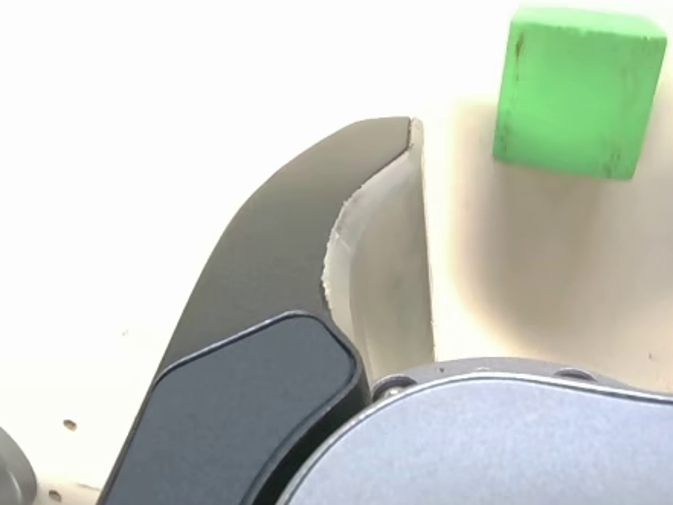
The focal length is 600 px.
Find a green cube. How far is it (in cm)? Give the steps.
Location: (582, 70)
Opposite edges: (502, 79), (651, 102)
Span in pixels = sqrt((651 - 502)^2 + (102 - 79)^2) = 151 px
Real span: about 3.9 cm
Depth = focal length * real span / span in pixels = 600 * 3.9 / 151 = 15.5 cm
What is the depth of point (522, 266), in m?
0.226
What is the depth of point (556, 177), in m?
0.209
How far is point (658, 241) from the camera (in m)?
0.211
